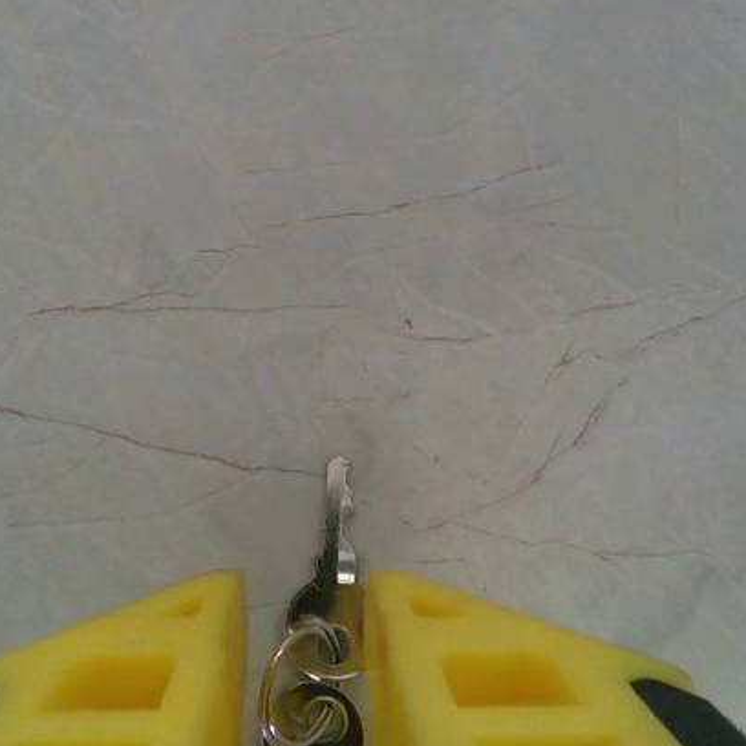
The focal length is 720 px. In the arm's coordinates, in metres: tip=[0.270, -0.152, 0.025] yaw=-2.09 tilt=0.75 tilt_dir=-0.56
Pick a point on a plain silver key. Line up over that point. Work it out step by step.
Plain silver key: at (335, 520)
Where the gripper would land: (304, 606)
Gap right in the image ~ 0.005 m
Gap up in the image ~ 0.012 m
Image right, in the arm's axes = (cos(yaw), sin(yaw)) = (cos(-2.09), sin(-2.09)) = (-0.496, -0.868)
Image up, in the arm's axes = (-sin(yaw), cos(yaw)) = (0.868, -0.496)
Move = gap right * image right + gap up * image up = 0.005 * (-0.496, -0.868) + 0.012 * (0.868, -0.496) = (0.008, -0.010) m
New position = tip + move = (0.270, -0.152) + (0.008, -0.010) = (0.278, -0.162) m
Distance to move = sqrt(0.008**2 + (-0.010)**2) = 0.013 m
Lined up to begin with (within 0.02 m)? 0.013 < 0.02, so yes
